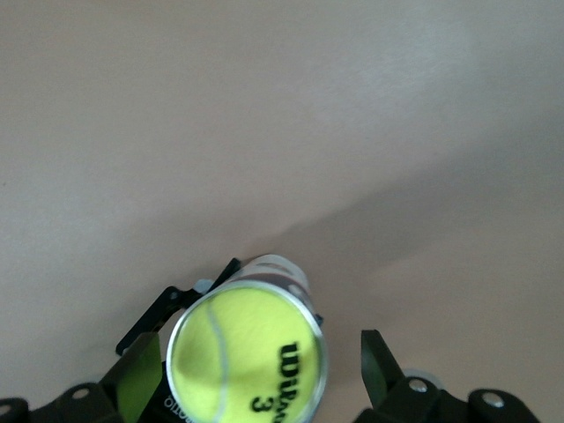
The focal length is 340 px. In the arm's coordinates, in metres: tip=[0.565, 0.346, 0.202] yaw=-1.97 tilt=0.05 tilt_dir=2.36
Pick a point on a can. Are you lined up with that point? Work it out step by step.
Can: at (285, 285)
Spot straight below the gripper: (261, 336)
Offset right in the picture: about 0.011 m
Offset up in the picture: about 0.017 m
Picture right, in the arm's axes = (cos(yaw), sin(yaw)) = (cos(-1.97), sin(-1.97)) = (-0.389, -0.921)
Picture up, in the arm's axes = (-sin(yaw), cos(yaw)) = (0.921, -0.389)
Move = offset right * picture right + offset up * picture up = 0.011 * (-0.389, -0.921) + 0.017 * (0.921, -0.389) = (0.011, -0.017) m
Goal = tip + move = (0.565, 0.346) + (0.011, -0.017) = (0.576, 0.329) m
Length of the move = sqrt(0.011^2 + (-0.017)^2) = 0.02025 m
Lined up (within 0.02 m)? 0.02025 >= 0.02, so no
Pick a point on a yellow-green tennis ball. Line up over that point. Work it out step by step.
Yellow-green tennis ball: at (243, 359)
Spot straight below the gripper: (261, 336)
Offset right in the picture: about -0.008 m
Offset up in the picture: about -0.011 m
Picture right, in the arm's axes = (cos(yaw), sin(yaw)) = (cos(-1.97), sin(-1.97)) = (-0.389, -0.921)
Picture up, in the arm's axes = (-sin(yaw), cos(yaw)) = (0.921, -0.389)
Move = offset right * picture right + offset up * picture up = -0.008 * (-0.389, -0.921) + (-0.011) * (0.921, -0.389) = (-0.007, 0.012) m
Goal = tip + move = (0.565, 0.346) + (-0.007, 0.012) = (0.558, 0.358) m
Length of the move = sqrt((-0.007)^2 + 0.012^2) = 0.014 m
Lined up to begin with (within 0.02 m)? 0.014 < 0.02, so yes
